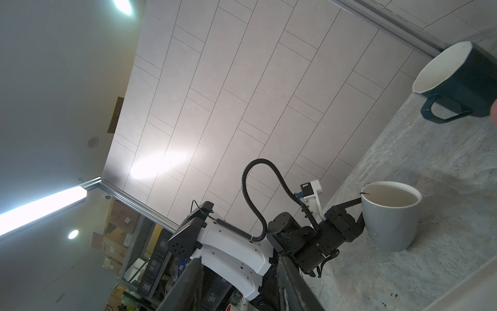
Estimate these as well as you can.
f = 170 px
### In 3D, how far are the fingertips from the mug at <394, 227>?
33.3 cm

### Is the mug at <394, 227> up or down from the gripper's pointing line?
down

